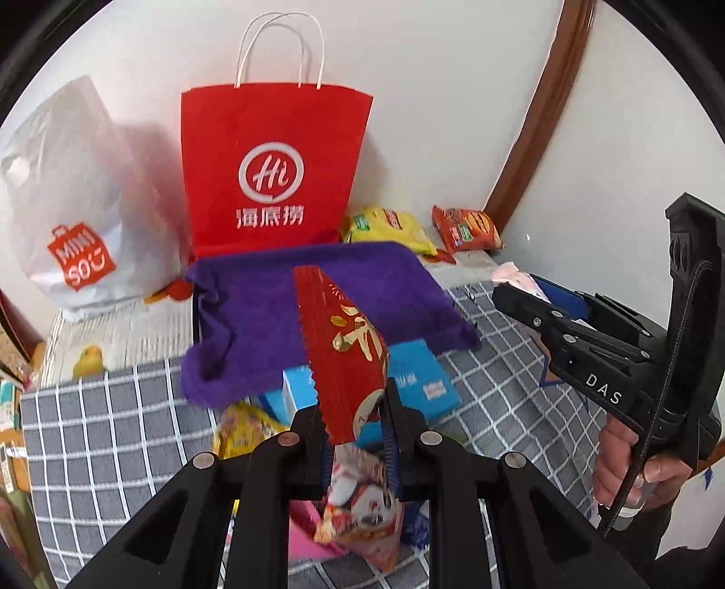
farther object (the point at (229, 266) | the red paper bag)	The point at (229, 266).
the point at (336, 158) distance from lens	32.3 centimetres.
distance the point at (275, 515) to the point at (427, 321)	36.3 centimetres.
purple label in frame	No.
the purple cloth-lined tray near (260, 313) camera range	34.9 centimetres.
blue box pixel	(417, 385)
